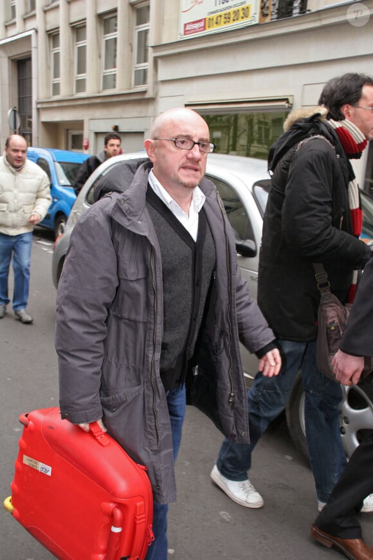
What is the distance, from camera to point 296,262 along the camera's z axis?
2.54 m

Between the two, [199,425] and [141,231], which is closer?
[141,231]

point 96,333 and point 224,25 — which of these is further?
point 224,25

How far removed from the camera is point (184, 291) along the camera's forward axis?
202 cm

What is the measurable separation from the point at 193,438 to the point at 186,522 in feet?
2.98

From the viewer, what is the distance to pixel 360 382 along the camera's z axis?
8.75ft

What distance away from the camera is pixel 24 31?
24859 mm

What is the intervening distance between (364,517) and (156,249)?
6.52 feet

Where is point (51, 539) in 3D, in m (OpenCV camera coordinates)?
(-0.48, 0.92, 1.94)

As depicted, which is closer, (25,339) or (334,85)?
(334,85)

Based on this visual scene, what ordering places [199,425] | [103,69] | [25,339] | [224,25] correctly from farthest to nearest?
[103,69] > [224,25] > [25,339] > [199,425]

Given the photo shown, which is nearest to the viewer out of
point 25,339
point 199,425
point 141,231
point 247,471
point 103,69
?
point 141,231

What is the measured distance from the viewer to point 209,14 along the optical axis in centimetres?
1412

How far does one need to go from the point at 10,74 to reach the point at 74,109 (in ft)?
26.7

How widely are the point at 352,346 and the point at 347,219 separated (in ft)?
2.17

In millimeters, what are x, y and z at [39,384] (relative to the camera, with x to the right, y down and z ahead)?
(-1159, 824, 4320)

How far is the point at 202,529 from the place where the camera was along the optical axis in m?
2.73

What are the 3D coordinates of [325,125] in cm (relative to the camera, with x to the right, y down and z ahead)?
(63, -70, 248)

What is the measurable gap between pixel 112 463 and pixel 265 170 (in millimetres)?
2813

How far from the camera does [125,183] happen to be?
6.53ft

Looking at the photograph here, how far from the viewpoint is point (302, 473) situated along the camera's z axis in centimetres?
329

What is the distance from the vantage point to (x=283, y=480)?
10.5ft

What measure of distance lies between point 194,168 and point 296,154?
25.3 inches
